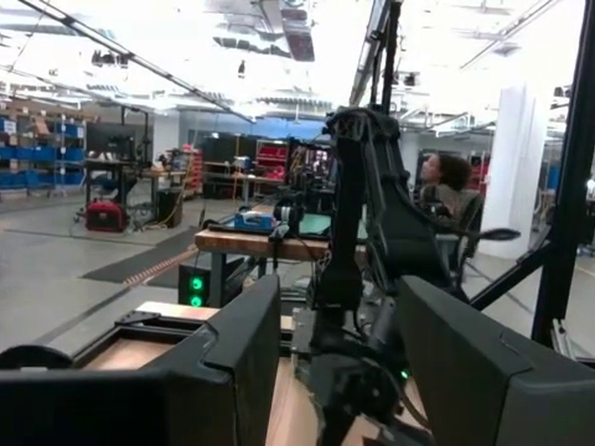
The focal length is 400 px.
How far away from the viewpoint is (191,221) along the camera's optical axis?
5.814 meters

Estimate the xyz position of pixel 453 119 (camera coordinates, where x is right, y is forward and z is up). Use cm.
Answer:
(209.4, 530.9, 139.0)

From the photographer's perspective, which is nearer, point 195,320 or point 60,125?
point 195,320

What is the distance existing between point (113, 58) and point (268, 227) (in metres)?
4.753

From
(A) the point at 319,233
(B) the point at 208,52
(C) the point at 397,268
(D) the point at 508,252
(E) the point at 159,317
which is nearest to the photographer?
(C) the point at 397,268

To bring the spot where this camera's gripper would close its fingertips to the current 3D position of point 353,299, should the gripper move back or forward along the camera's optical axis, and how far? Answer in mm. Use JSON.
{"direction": "forward", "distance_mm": 561}

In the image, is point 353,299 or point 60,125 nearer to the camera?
point 353,299

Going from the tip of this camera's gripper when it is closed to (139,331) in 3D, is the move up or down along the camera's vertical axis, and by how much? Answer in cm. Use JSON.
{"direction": "down", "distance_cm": 17.4}

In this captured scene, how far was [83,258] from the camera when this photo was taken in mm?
4078

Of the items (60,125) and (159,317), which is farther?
(60,125)

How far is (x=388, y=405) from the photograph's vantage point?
0.404 m

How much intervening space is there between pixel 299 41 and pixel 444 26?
5.451 feet

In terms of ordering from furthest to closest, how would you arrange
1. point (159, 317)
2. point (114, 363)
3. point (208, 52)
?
point (208, 52), point (159, 317), point (114, 363)

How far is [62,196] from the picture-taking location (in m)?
6.030

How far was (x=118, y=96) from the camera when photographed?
5.588m

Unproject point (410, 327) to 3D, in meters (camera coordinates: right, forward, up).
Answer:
(0.027, 0.094, -0.025)

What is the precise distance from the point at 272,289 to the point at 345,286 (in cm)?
58.4

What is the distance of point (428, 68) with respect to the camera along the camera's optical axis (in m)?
5.276

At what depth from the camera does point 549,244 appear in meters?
0.627

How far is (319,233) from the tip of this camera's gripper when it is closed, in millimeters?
1694

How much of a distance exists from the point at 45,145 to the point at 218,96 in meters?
2.419

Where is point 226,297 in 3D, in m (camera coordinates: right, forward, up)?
(-0.379, 2.163, -0.402)

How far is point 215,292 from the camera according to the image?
6.715 ft

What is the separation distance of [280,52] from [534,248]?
5.151 m

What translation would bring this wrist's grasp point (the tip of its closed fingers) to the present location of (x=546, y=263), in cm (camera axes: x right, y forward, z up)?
(39.0, 52.3, -4.6)

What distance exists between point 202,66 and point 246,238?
4.480 m

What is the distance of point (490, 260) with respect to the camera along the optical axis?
16.028ft
